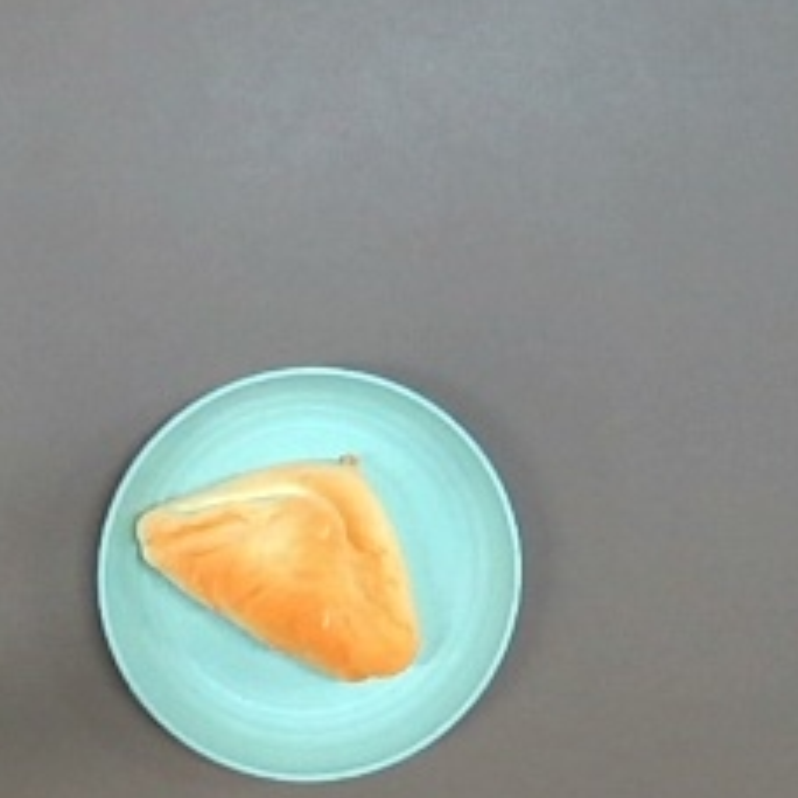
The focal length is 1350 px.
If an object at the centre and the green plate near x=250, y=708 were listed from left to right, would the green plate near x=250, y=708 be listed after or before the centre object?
Before.
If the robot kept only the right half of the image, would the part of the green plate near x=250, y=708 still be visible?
No.
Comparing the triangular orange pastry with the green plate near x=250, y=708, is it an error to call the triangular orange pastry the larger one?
Yes.
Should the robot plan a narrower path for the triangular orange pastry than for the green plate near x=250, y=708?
Yes.
